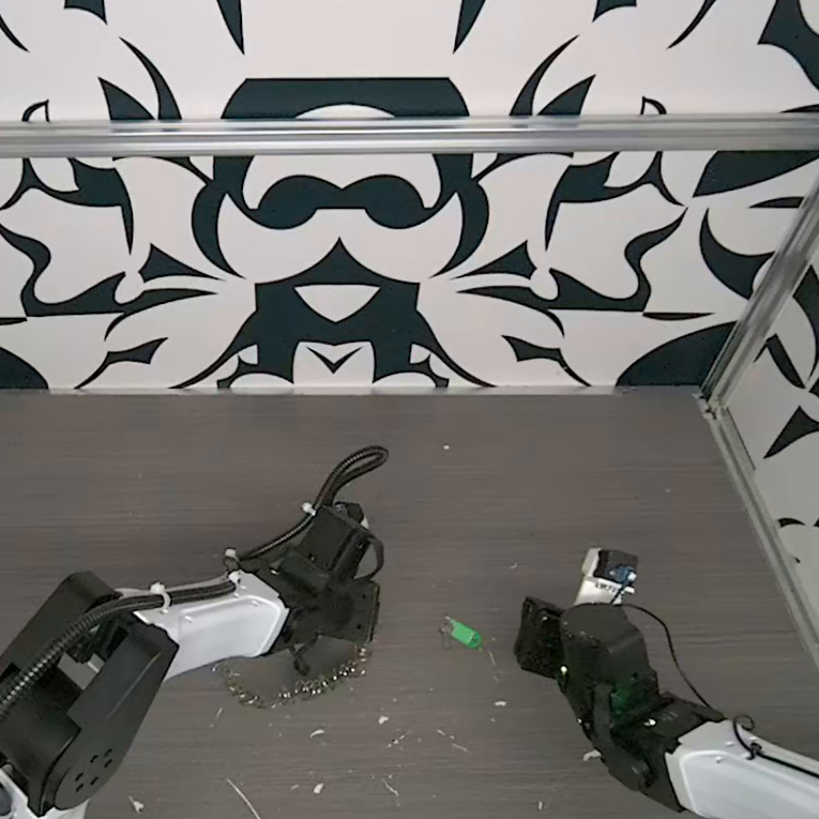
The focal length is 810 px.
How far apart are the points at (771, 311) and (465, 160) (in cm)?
50.2
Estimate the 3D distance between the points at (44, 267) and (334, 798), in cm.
78.6
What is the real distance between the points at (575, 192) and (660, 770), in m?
0.720
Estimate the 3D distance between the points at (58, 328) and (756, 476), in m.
1.061
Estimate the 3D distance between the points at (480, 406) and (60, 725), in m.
0.940
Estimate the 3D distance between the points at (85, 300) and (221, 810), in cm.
71.0
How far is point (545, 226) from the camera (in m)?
1.086
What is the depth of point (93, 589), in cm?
54.1
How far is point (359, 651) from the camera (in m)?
0.961
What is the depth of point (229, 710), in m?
0.924
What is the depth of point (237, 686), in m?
0.932
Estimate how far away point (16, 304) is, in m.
1.160
